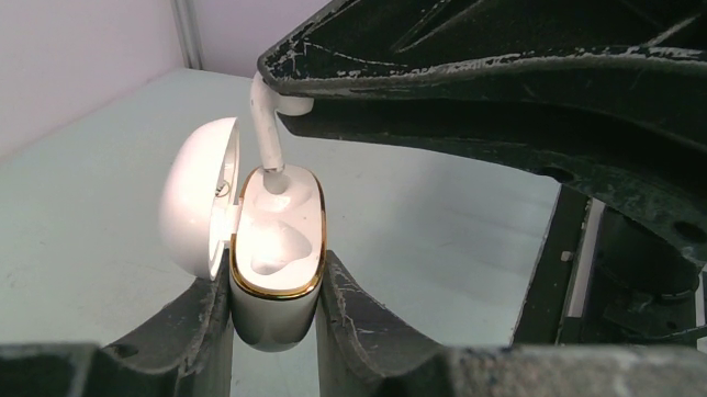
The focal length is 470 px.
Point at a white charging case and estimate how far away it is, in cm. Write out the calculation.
Position in the image: (270, 226)
Edges: (182, 147), (315, 300)
Span in pixels = sqrt((315 - 182)**2 + (300 - 147)**2) = 203 px
Real span ~ 4.8 cm
Distance from the camera = focal length * real span / span in pixels = 470 * 4.8 / 203 = 11.1 cm
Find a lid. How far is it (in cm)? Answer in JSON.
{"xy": [199, 188], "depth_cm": 10.3}
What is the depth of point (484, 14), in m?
0.112
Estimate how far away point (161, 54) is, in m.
0.899
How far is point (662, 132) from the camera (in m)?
0.096
